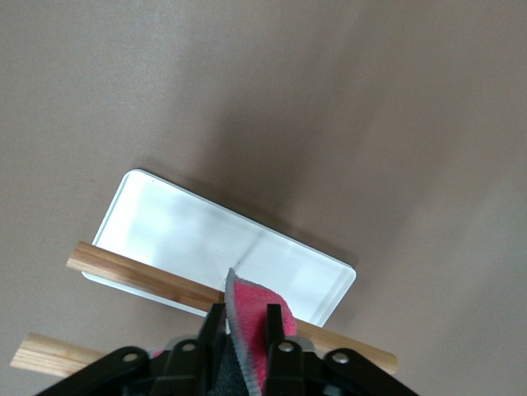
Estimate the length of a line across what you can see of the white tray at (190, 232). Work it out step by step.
Real span ≈ 24.1 cm
Edges: (111, 204), (339, 300)
Apparent span = √((339 - 111)² + (300 - 204)²) = 247 px
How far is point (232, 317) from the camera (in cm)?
14.8
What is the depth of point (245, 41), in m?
0.245
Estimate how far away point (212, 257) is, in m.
0.294
